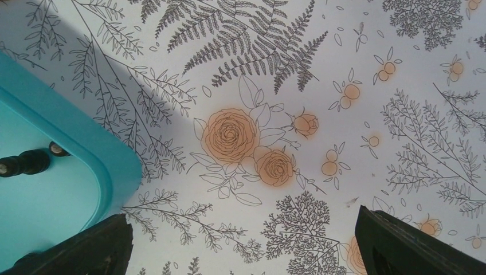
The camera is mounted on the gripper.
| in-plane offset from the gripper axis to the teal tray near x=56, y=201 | left 12.9 cm, down 3.6 cm |
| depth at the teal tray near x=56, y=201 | 16.3 cm |
